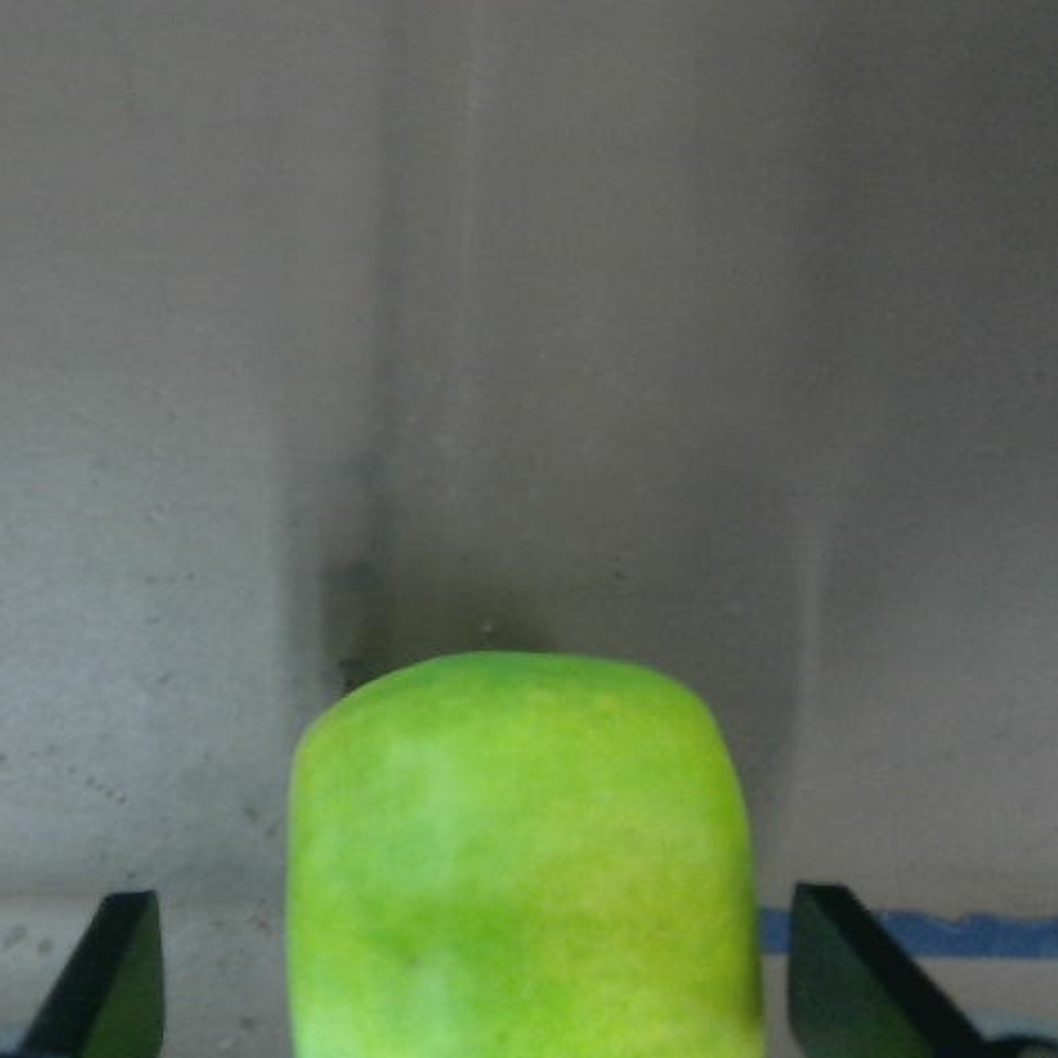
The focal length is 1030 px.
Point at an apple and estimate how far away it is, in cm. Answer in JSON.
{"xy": [524, 873], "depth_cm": 13.5}
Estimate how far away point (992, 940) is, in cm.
20.9
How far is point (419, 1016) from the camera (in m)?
0.134
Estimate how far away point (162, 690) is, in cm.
19.8
